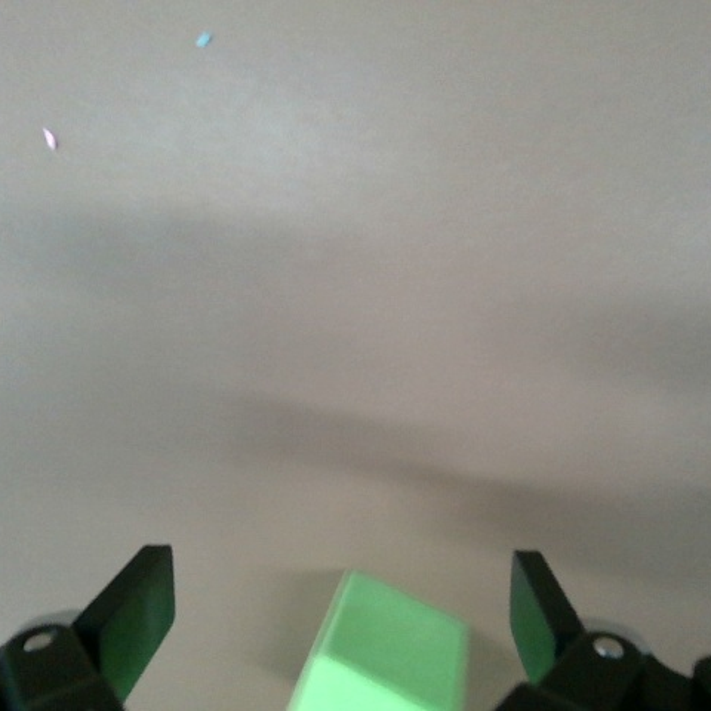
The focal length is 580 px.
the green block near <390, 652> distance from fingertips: 95 mm
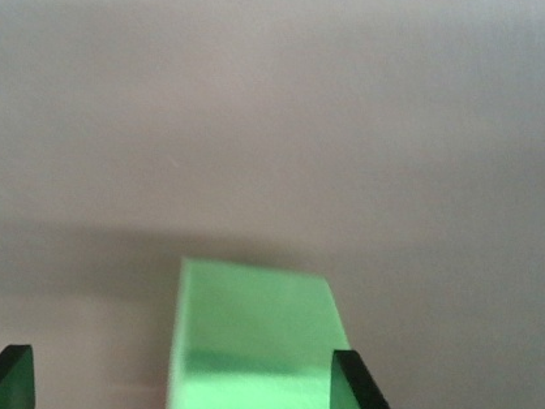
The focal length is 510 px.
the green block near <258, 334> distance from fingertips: 28 mm
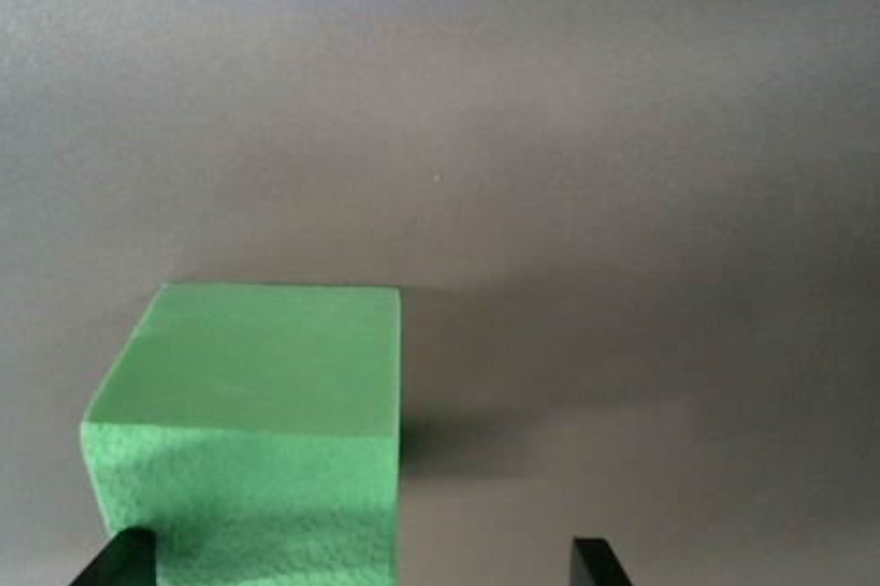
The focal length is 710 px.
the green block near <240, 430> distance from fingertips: 57 mm
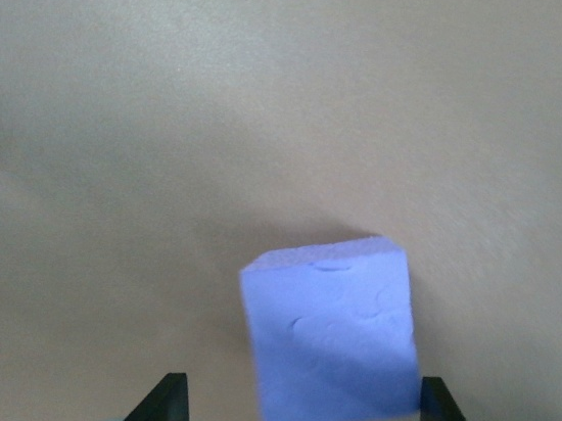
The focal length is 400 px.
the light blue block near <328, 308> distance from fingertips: 55 mm
